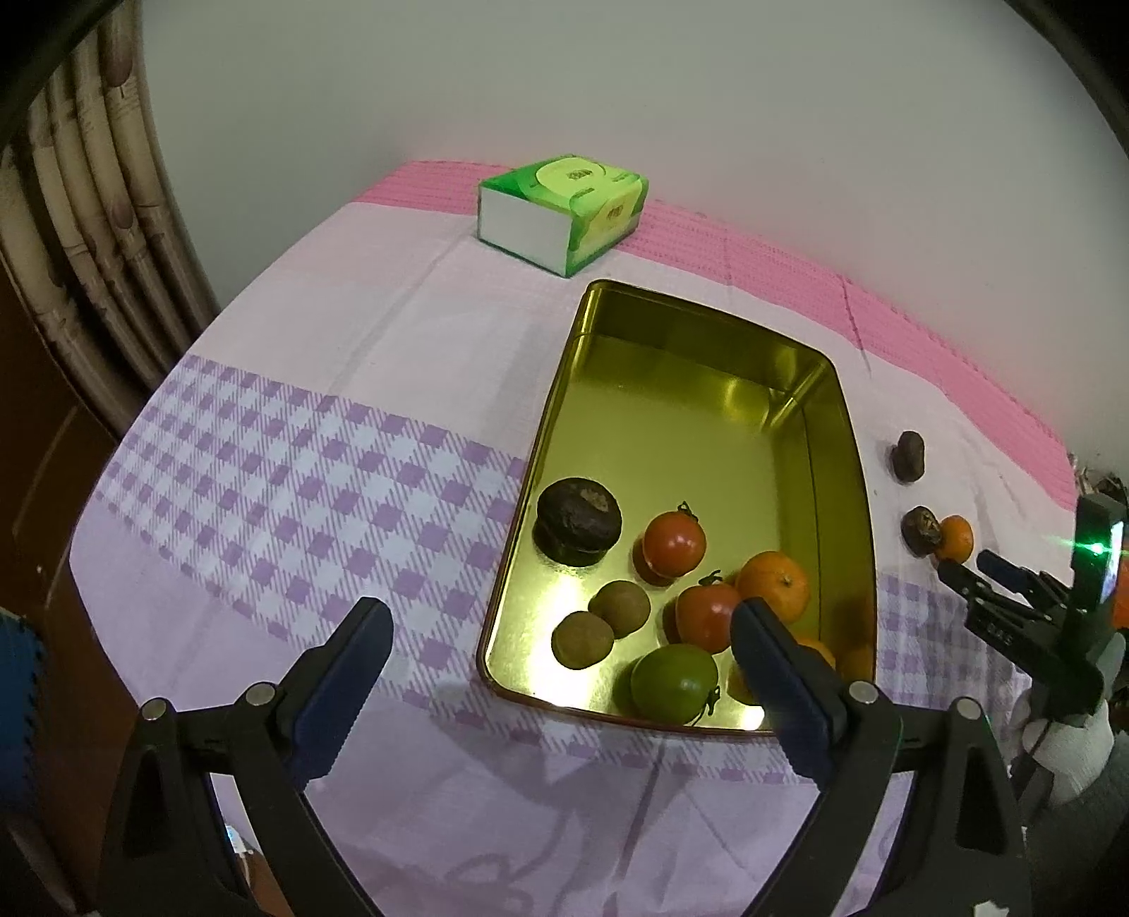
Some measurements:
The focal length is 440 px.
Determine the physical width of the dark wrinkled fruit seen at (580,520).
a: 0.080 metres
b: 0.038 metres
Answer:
b
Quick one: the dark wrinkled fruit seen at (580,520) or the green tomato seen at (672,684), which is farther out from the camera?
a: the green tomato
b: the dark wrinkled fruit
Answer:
b
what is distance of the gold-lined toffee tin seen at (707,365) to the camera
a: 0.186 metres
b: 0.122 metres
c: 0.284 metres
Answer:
c
